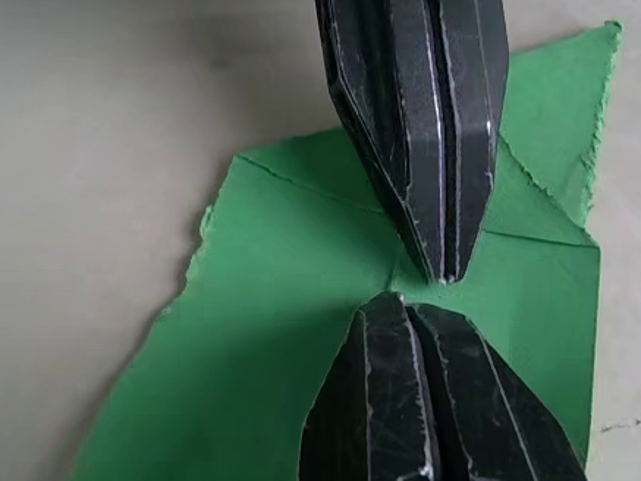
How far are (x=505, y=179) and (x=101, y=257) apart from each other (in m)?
0.083

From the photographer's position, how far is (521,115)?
0.420 feet

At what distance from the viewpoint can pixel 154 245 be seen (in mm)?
114

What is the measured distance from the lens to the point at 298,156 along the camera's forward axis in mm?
123

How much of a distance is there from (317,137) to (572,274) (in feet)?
0.198

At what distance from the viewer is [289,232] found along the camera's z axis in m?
0.115

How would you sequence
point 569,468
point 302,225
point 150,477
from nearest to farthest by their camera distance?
point 569,468 → point 150,477 → point 302,225

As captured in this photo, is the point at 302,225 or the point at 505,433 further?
the point at 302,225

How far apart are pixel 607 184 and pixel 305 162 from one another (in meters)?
0.067

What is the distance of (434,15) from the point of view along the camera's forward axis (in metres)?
0.097

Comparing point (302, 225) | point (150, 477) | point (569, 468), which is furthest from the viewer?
point (302, 225)

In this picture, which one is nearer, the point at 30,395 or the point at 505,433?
the point at 505,433

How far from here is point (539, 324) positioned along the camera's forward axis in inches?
4.16

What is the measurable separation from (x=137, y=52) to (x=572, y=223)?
0.343 ft

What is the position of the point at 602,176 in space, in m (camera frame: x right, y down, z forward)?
(0.063, -0.014, 0.123)

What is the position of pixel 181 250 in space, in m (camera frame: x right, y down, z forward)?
(-0.027, 0.002, 0.114)

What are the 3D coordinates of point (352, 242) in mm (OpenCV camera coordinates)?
(7, 0, 114)

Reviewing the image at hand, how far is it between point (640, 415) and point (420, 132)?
6.5 centimetres

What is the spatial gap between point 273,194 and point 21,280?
50 mm

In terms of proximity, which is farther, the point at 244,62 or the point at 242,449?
the point at 244,62

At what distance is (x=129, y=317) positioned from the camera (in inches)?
4.22

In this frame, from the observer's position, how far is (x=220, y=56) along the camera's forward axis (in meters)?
0.136

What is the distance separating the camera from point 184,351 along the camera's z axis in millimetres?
104
